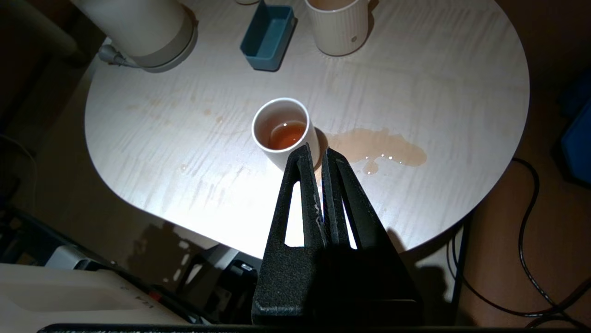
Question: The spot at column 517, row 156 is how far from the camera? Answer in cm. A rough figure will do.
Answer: 66cm.

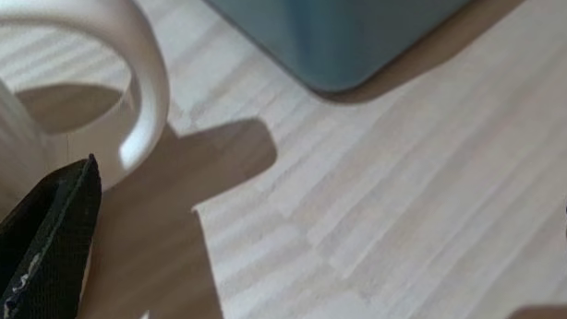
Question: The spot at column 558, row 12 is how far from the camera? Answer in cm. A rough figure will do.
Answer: 18cm.

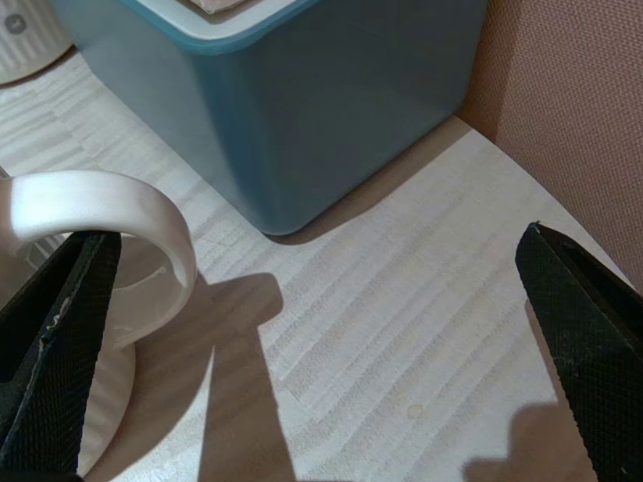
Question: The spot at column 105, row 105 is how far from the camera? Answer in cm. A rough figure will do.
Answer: 25cm.

